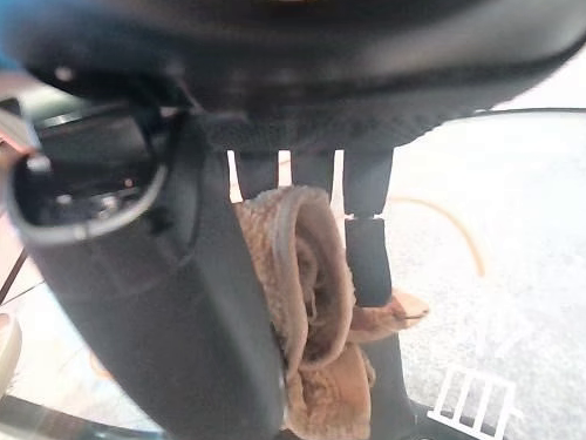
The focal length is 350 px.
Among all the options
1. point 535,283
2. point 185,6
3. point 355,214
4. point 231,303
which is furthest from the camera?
point 535,283

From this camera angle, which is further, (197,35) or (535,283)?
(535,283)

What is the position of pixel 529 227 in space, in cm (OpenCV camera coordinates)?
(33.1, 1.1, 51.3)

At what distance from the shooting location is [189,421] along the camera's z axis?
0.071 m

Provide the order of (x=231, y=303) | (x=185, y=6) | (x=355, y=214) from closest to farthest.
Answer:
(x=185, y=6) → (x=231, y=303) → (x=355, y=214)

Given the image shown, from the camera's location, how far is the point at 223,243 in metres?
0.065

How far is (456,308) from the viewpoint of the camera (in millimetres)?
488

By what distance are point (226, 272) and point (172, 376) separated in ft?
0.073

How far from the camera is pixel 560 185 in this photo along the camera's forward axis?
52.7 centimetres

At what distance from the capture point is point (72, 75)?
0.050 meters

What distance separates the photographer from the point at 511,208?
54.8 centimetres

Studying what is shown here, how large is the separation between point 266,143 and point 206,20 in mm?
28

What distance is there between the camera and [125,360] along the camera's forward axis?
0.061 meters

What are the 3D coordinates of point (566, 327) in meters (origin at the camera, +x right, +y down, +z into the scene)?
(0.307, 0.122, 0.402)

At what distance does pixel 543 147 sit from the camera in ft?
1.926

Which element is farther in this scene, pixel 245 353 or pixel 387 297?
pixel 387 297

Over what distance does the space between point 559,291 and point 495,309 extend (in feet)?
0.235

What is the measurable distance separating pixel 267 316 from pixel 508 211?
22.36 inches

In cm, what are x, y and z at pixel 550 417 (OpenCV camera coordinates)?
(26.1, 20.1, 35.5)

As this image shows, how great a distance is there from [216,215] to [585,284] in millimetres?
512

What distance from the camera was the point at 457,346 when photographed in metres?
0.451

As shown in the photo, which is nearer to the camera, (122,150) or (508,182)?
(122,150)
